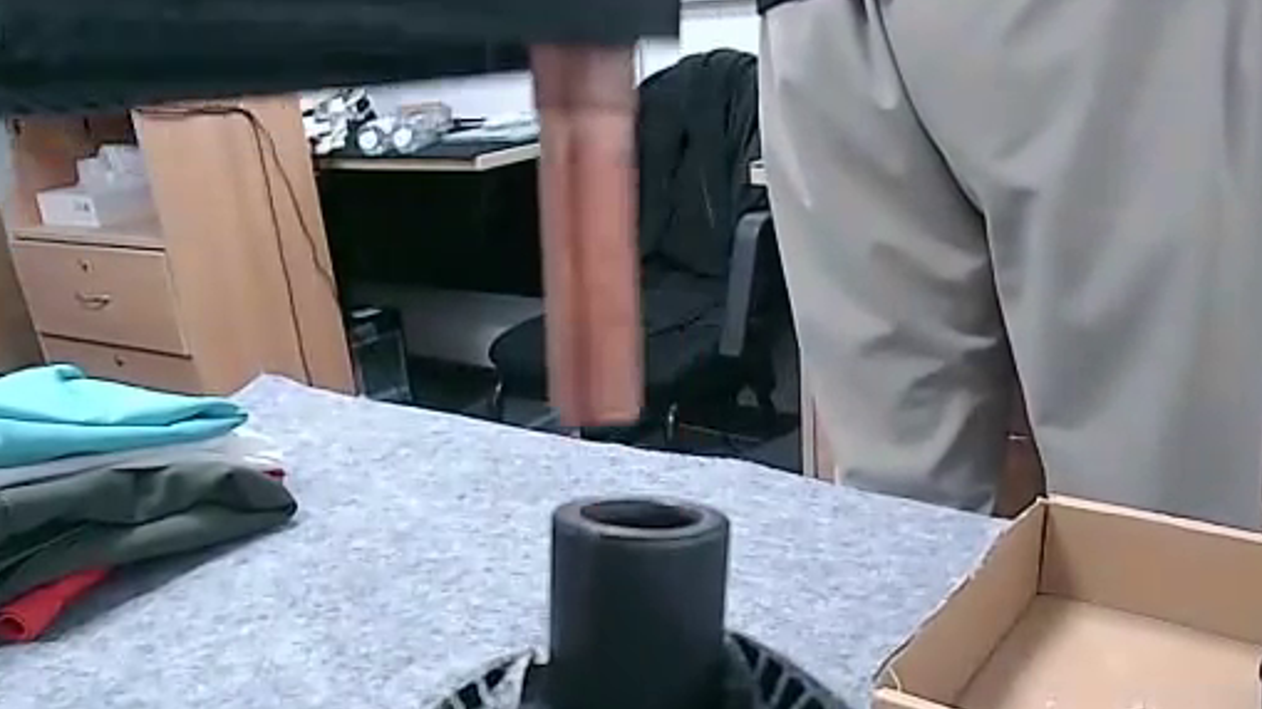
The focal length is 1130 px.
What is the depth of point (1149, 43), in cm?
56.4
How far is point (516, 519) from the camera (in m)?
0.481
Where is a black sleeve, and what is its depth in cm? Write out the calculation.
Pixel: (638, 673)
Edge pixels: (546, 677), (724, 683)
Apparent span = √((724 - 546)² + (683 - 677)²) = 178 px
Real span ≈ 1.9 cm
Depth = focal length · real span / apparent span = 1130 · 1.9 / 178 = 12.1 cm
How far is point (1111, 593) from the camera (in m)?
0.402
